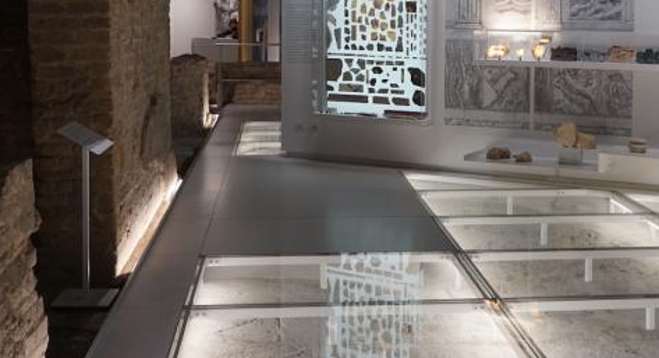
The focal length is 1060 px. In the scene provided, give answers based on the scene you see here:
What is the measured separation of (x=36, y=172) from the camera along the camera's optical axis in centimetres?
687

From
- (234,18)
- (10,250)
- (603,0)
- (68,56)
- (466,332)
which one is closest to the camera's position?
(10,250)

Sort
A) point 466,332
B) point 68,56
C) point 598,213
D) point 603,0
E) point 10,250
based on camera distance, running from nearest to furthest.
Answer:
point 10,250
point 466,332
point 68,56
point 598,213
point 603,0

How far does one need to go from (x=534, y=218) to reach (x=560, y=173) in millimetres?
2171

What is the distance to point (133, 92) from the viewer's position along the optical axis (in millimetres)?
8084

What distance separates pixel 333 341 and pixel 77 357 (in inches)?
51.6

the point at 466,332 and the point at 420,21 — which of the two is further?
the point at 420,21

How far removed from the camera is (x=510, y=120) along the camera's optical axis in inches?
453

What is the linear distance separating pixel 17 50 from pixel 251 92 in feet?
43.5

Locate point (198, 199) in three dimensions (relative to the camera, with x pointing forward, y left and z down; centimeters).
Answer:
(968, 119, 19)

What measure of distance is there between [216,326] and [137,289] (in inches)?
38.4

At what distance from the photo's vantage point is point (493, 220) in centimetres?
854

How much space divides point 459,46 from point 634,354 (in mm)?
6887

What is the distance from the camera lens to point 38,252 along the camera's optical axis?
692cm

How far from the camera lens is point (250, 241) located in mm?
7811

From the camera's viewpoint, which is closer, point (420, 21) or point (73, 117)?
point (73, 117)

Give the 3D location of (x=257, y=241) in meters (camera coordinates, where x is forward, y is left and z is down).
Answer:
(7.81, 0.53, 0.46)

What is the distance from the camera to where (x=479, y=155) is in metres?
11.5

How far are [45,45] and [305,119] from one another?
6162 mm

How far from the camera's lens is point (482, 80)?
37.9ft

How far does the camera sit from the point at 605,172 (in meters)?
10.4

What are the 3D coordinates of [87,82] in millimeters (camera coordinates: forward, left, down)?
(6879, 1553, -617)

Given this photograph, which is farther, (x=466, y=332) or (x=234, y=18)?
(x=234, y=18)
